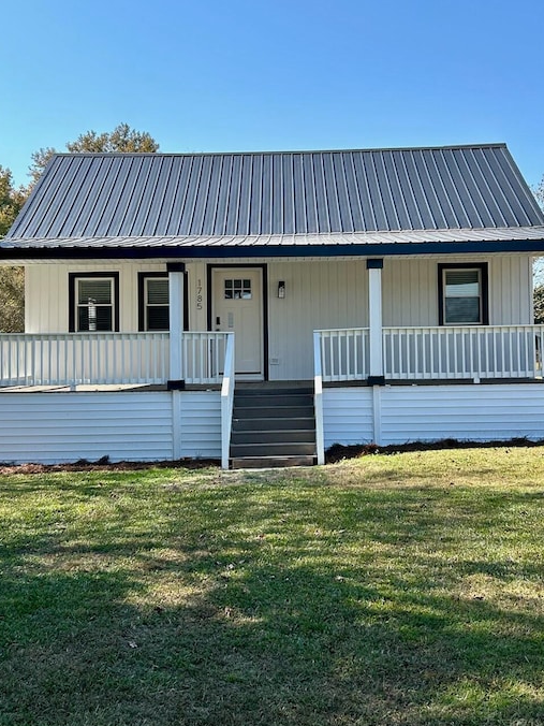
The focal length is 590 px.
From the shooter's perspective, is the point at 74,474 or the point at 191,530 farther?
the point at 74,474

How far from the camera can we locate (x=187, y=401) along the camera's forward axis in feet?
31.9

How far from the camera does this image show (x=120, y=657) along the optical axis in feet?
10.5

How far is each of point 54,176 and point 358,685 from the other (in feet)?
44.1

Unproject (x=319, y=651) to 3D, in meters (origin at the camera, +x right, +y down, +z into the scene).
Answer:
(0.25, 1.52, 3.19)

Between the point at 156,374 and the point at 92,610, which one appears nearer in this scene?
the point at 92,610

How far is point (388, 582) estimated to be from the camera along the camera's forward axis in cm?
404

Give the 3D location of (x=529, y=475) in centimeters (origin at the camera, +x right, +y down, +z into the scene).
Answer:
(316, 137, 716)

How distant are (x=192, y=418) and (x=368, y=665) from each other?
6985mm

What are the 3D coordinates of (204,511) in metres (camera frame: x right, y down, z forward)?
(-0.67, 1.49, 6.02)

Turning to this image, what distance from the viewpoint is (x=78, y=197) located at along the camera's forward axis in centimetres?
1302

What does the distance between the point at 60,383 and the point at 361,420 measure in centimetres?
496

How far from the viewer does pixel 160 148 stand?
3405 centimetres

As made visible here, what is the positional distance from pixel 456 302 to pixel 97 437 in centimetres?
739

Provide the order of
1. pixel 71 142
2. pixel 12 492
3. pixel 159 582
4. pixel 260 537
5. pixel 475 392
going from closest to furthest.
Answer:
pixel 159 582 < pixel 260 537 < pixel 12 492 < pixel 475 392 < pixel 71 142

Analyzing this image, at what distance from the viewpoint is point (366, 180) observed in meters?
13.3

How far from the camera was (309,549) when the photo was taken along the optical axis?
4.78 meters

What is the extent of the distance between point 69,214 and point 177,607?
10552 mm

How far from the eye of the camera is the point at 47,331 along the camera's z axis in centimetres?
1223

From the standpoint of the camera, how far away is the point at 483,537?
4893 mm

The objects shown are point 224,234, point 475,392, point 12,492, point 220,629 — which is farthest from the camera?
point 224,234

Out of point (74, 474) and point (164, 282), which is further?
point (164, 282)

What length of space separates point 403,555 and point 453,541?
1.81ft
